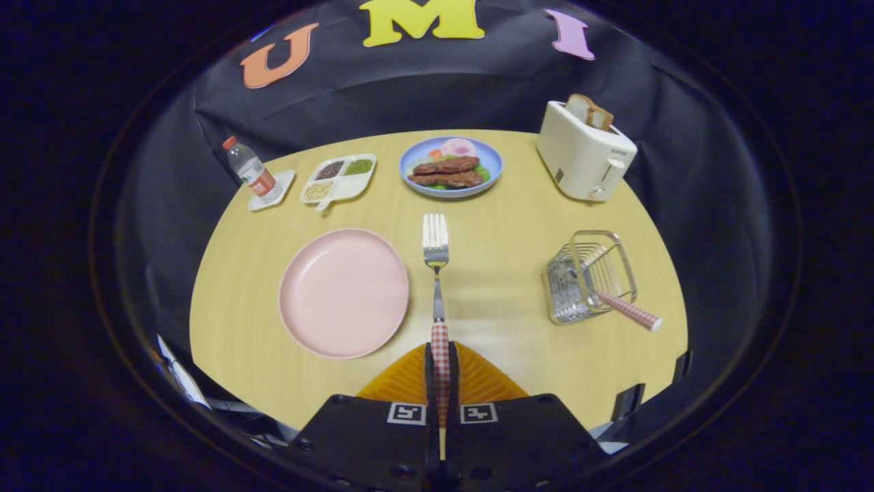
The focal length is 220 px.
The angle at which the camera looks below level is 59 deg.
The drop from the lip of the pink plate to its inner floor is 0.8in.
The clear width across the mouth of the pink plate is 7.8in.
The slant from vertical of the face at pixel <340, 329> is 87 deg.
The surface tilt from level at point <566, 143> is 89 deg.
